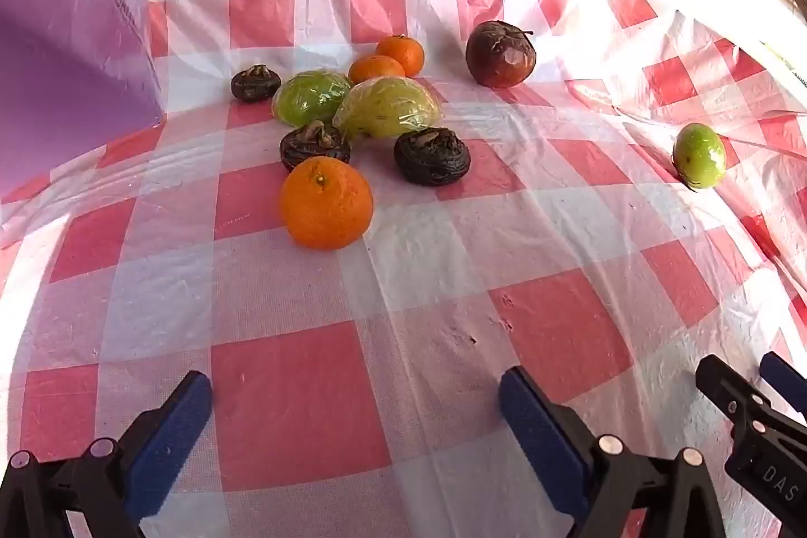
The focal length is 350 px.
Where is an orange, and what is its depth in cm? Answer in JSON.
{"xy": [324, 197], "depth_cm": 13.0}
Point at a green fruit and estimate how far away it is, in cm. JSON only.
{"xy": [309, 96], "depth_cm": 19.8}
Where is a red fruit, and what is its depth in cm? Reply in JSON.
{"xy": [499, 48], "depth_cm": 22.8}
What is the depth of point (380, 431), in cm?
10.6
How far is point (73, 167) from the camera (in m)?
0.211
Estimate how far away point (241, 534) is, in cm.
8.4
